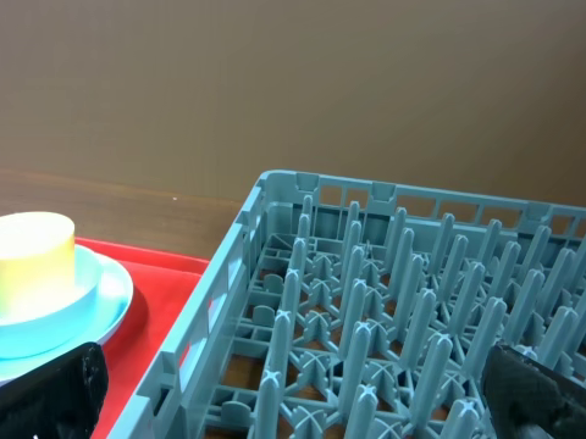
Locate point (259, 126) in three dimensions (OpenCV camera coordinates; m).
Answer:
(-0.049, -0.137, 0.583)

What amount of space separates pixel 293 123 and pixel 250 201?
0.219 metres

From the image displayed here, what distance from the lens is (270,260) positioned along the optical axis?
45.9cm

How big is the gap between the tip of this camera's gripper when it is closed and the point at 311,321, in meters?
0.262

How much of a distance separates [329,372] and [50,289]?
233 mm

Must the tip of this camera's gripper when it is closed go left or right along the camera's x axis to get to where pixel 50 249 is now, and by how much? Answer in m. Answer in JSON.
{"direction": "left", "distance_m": 0.188}

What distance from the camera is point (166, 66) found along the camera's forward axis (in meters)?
0.570

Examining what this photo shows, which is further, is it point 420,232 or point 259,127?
point 259,127

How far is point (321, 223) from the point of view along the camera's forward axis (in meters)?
0.493

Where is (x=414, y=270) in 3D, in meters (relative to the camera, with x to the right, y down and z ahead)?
(0.115, 0.048, 0.372)

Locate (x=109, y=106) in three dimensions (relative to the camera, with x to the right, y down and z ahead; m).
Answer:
(-0.283, -0.175, 0.610)

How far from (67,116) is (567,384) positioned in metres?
0.718

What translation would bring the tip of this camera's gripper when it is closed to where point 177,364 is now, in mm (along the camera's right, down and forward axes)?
(-63, 45, 122)

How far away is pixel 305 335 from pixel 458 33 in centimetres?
41.6

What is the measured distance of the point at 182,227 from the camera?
0.549 meters

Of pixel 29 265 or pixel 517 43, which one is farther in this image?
pixel 517 43

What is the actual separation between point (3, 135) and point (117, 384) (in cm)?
57.2

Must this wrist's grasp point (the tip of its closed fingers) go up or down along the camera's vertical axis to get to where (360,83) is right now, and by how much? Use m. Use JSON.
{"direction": "up", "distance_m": 0.219}

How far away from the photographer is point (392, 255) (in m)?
0.462

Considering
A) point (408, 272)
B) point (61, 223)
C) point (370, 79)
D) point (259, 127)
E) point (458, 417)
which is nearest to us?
point (458, 417)

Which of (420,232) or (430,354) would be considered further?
(420,232)

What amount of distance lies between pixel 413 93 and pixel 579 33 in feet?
0.660

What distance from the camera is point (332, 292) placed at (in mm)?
399

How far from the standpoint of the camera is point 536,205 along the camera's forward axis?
46.9cm

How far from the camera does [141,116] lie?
23.92 inches

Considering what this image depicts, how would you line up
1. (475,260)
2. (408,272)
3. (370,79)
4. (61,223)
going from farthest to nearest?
1. (370,79)
2. (475,260)
3. (408,272)
4. (61,223)

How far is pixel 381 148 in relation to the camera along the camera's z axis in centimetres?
56.7
